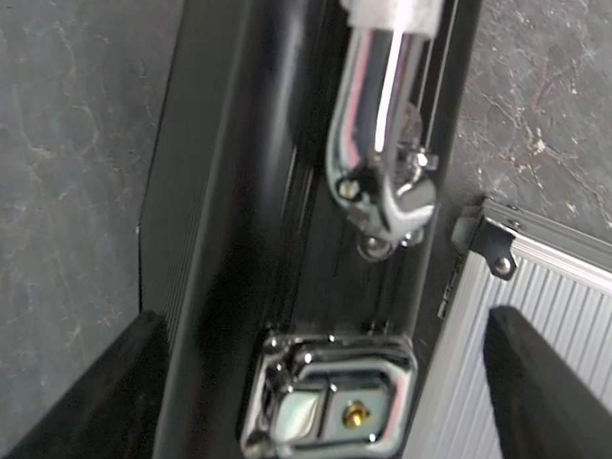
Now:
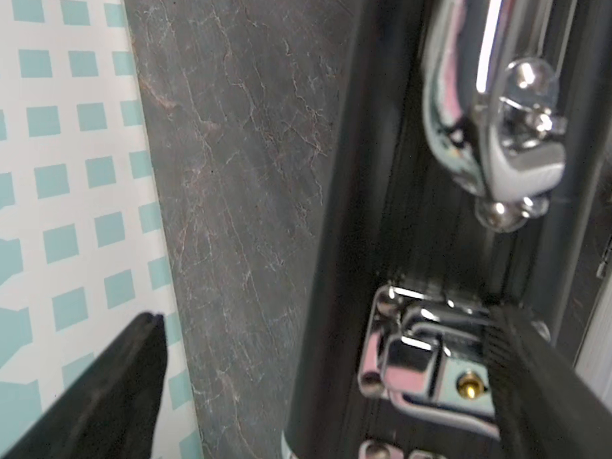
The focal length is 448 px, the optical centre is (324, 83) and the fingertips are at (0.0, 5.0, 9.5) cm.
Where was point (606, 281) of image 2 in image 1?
[445, 321]
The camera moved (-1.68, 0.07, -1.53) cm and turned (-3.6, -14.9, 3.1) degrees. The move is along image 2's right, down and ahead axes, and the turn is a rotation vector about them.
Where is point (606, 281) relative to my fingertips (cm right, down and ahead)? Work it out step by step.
Match in image 1: (445, 321)
Lens distortion: small, but non-square pixels can throw off triangulation
Depth: about 19.9 cm
Right of the camera: about 12.5 cm
Down from the camera: about 8.3 cm
Offset = (right, down, depth) - fingertips = (12.5, 8.3, 19.9) - (0.0, 5.0, 9.5) = (12.5, 3.3, 10.4) cm
Between the fingers? no
